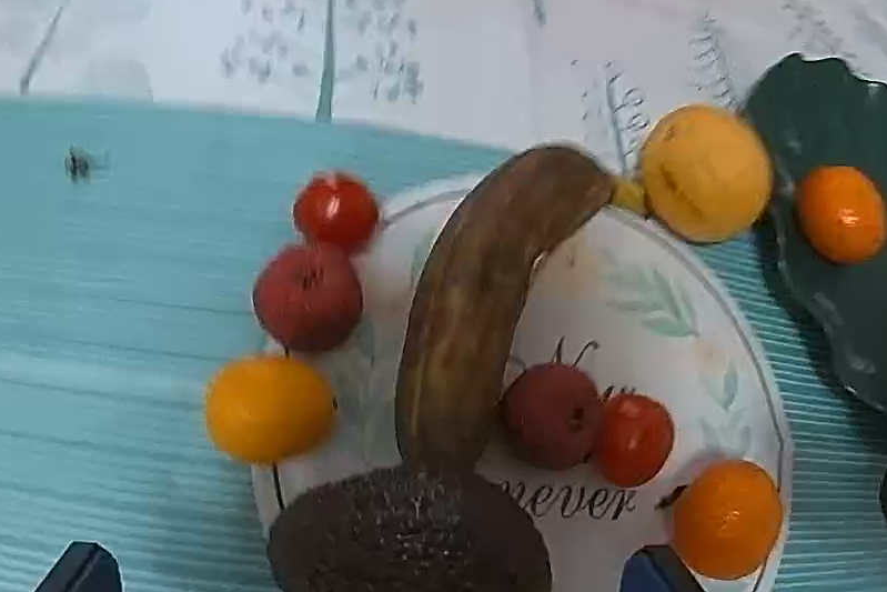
Which side edge of the image is the bigger yellow fruit at x=706, y=174 not close to, left or right? -> left
To approach the yellow-orange citrus, should a gripper at the image's centre head left or right in the picture? -> left
Discarding the one that sits higher in the picture, which of the yellow-orange citrus or the tomato at x=336, y=212 is kept? -> the yellow-orange citrus
Suppose the image is mirrored so that its top and bottom trade places. Is the yellow-orange citrus then on the left or right side? -> left
Which of the avocado or the tomato at x=336, y=212 would a ball rolled straight from the camera at constant speed hit first, if aimed at each in turn? -> the avocado
On the horizontal interval spanning the centers of the bigger yellow fruit at x=706, y=174 and the very brown banana, which end, right or left, is the bigger yellow fruit at x=706, y=174 at? -> right
